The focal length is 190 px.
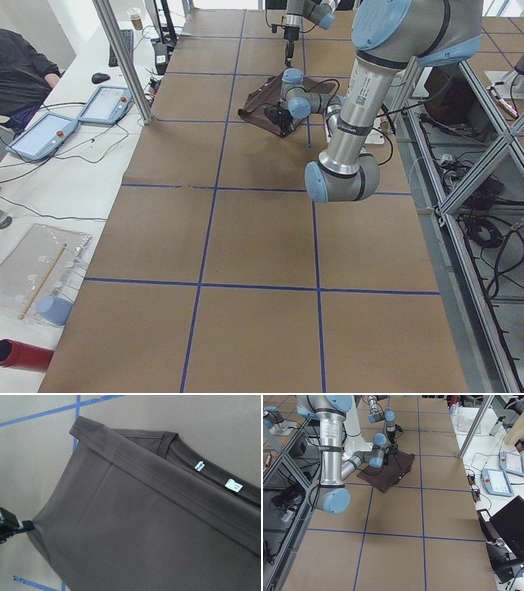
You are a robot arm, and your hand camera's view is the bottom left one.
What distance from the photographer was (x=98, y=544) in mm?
344

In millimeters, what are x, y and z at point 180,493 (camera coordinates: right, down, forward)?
(77, 2, 293)

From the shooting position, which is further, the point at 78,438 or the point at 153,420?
the point at 78,438

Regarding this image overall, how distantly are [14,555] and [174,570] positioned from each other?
15.00 inches

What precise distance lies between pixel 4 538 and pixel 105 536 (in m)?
0.192

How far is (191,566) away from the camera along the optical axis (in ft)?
0.906

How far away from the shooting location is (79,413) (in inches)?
15.75

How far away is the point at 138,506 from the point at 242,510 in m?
0.153

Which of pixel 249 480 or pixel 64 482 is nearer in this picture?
pixel 249 480

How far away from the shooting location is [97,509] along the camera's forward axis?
354 millimetres

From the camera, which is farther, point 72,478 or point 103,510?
point 72,478

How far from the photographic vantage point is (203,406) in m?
0.292

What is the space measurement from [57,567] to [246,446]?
1.294 ft

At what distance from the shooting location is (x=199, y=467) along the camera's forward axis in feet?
0.927

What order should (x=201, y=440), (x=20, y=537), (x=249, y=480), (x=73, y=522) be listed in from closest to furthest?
(x=249, y=480) < (x=201, y=440) < (x=73, y=522) < (x=20, y=537)

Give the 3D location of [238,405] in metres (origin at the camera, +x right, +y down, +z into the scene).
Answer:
(0.155, -0.125, 0.271)

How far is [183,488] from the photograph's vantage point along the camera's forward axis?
0.292m

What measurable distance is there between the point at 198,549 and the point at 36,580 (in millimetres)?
347

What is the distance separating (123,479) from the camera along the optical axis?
13.22 inches

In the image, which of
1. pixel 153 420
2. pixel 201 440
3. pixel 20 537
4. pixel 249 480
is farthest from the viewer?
pixel 20 537

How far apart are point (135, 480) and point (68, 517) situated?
0.161 metres

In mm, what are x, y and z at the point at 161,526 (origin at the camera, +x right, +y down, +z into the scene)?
(49, 55, 301)

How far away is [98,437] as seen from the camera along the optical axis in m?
0.372
